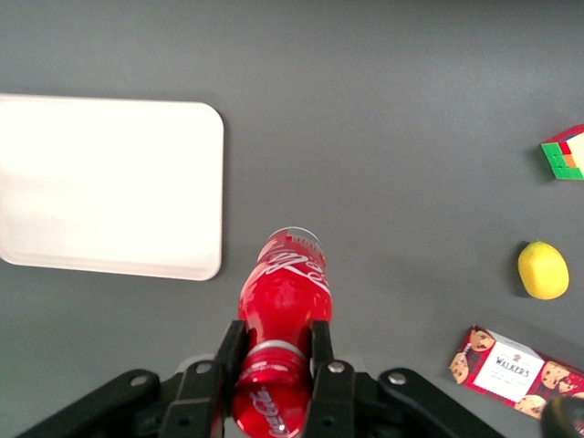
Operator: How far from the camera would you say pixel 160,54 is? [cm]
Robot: About 51.1 cm.
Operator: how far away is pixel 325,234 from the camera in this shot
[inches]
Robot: Roughly 20.9 in.
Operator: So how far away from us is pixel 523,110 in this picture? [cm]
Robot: Close to 48.5 cm.
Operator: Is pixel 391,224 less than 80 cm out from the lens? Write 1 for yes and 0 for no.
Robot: 1
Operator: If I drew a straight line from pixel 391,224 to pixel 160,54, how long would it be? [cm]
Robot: My estimate is 42.2 cm.
